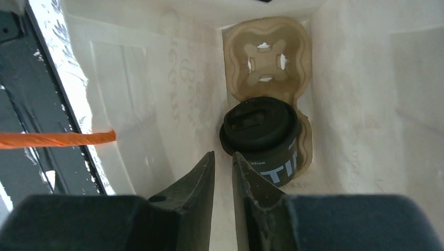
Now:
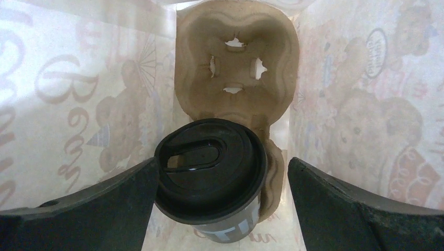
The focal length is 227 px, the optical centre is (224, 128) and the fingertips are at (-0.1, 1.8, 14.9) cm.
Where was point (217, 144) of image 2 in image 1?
[263, 111]
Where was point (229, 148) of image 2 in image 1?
[272, 113]
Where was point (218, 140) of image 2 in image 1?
[264, 109]
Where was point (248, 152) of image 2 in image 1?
[285, 114]
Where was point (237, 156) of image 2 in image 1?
[279, 118]
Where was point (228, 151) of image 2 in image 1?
[271, 114]
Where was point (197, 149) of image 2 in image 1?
[250, 116]
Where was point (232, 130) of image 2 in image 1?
[272, 102]
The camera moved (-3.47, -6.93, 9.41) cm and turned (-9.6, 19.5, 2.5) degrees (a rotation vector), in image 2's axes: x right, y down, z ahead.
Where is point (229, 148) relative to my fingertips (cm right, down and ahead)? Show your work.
Same point in image 1: (272, 113)
Lens distortion: small
Without the rotation = (272, 113) rotated by (9.6, -19.5, -2.5) degrees = (192, 74)
Disparity in y = 74 − 148 = -74 px
Pixels from centre = 74 − 128 = -54 px
Depth = (focal length × move down − pixels from centre × move ahead) / disparity = (227 × (-6.93) − (-54) × 9.41) / (-74) = (-1573.11 − (-508.14)) / (-74) = -1064.97 / (-74) = 14.4 cm
Right of the camera = (x − centre x) × depth / focal length = (229 − 224) × 14.4 / 227 = 0.3 cm
Down from the camera = (y − centre y) × depth / focal length = (148 − 128) × 14.4 / 227 = 1.3 cm
From the fingertips = (right, down, depth) − fingertips = (0.3, 1.3, 14.4) − (-0.1, 1.8, 14.9) = (0.4, -0.5, -0.5) cm
Between the fingers? yes
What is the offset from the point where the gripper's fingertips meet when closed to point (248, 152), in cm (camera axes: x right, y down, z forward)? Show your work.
Same point in image 1: (285, 114)
Lens distortion: small
Without the rotation = (285, 114) rotated by (9.6, -19.5, -2.5) degrees = (205, 75)
Disparity in y = 75 − 152 = -77 px
Pixels from centre = 75 − 128 = -53 px
Depth = (focal length × move down − pixels from centre × move ahead) / disparity = (227 × (-6.93) − (-53) × 9.41) / (-77) = (-1573.11 − (-498.73)) / (-77) = -1074.38 / (-77) = 14.0 cm
Right of the camera = (x − centre x) × depth / focal length = (248 − 224) × 14.0 / 227 = 1.5 cm
Down from the camera = (y − centre y) × depth / focal length = (152 − 128) × 14.0 / 227 = 1.5 cm
From the fingertips = (right, down, depth) − fingertips = (1.5, 1.5, 14.0) − (-0.1, 1.8, 14.9) = (1.6, -0.3, -0.9) cm
Between the fingers? yes
